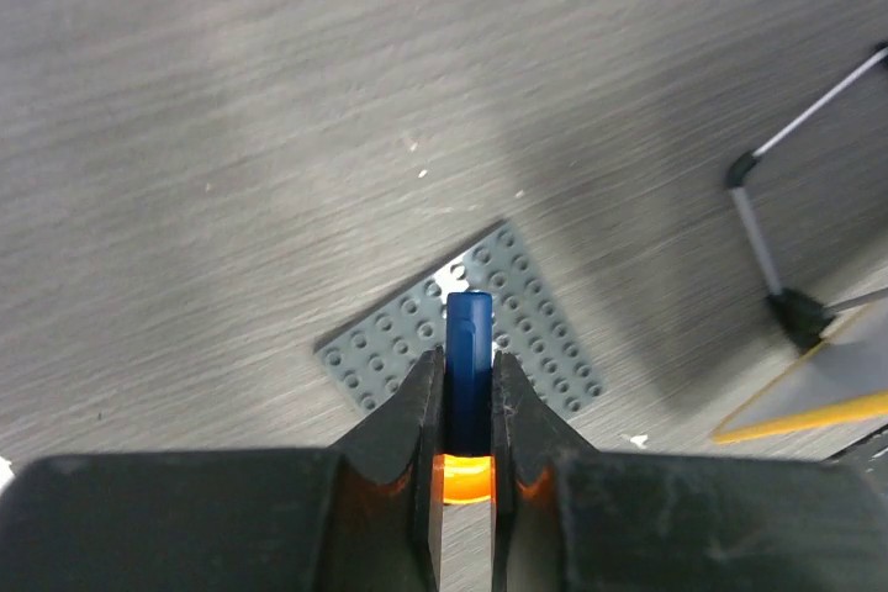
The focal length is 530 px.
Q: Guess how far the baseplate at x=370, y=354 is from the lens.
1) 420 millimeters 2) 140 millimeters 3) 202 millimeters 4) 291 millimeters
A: 4) 291 millimeters
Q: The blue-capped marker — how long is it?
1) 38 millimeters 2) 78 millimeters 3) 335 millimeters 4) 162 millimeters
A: 1) 38 millimeters
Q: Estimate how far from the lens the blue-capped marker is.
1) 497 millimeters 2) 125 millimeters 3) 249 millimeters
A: 2) 125 millimeters
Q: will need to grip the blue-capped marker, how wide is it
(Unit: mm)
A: 10 millimeters
